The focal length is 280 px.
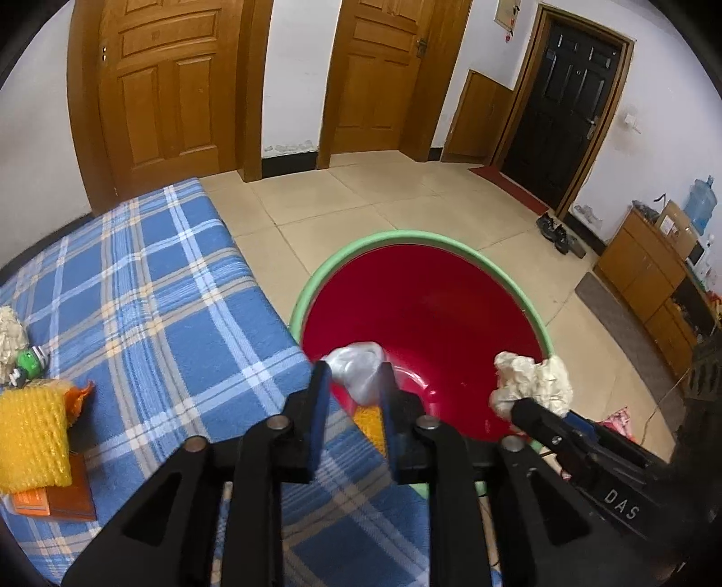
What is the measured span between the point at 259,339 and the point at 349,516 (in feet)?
0.372

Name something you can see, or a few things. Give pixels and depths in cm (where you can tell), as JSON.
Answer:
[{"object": "table", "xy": [148, 289], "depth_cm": 16.7}, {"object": "blurry silver wrapper", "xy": [359, 368]}]

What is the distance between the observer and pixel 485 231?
1433mm

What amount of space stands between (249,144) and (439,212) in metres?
1.098

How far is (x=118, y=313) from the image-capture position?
14.9cm

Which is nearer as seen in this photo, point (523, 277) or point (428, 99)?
point (523, 277)

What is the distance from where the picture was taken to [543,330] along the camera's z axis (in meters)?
0.226

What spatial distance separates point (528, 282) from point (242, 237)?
1340 mm

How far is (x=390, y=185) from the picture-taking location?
1578mm

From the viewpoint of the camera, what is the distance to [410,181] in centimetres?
167.8

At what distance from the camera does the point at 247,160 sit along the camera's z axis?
1.266 meters

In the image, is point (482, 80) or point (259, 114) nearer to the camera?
point (259, 114)

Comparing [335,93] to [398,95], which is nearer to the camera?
[335,93]

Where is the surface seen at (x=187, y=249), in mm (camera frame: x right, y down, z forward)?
(-142, -42, 198)

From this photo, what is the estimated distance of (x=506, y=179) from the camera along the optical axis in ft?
7.396

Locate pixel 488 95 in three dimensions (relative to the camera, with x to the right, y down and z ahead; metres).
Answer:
(1.128, -1.750, 1.705)

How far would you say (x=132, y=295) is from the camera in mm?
160

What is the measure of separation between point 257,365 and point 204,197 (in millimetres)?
206
